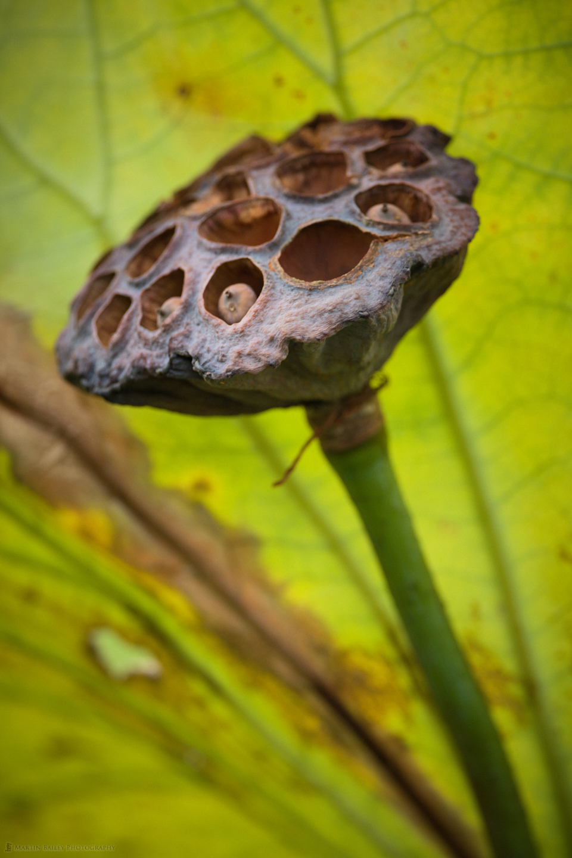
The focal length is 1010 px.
**Can you tell how far the seed hole seen at (325, 251) is from the camera?**
0.199 meters

**How much further from the camera does the point at (453, 559) appear to be than the dried seed pod seen at (277, 272)?**
0.101 meters

**Tell me the distance from the viewpoint to the point at (549, 733).**
0.277 meters

**How far back from the lens is the point at (380, 501)?**
0.221 meters

**Distance from the point at (453, 559) to the seed hole seen at (325, 251)?**
0.123 meters

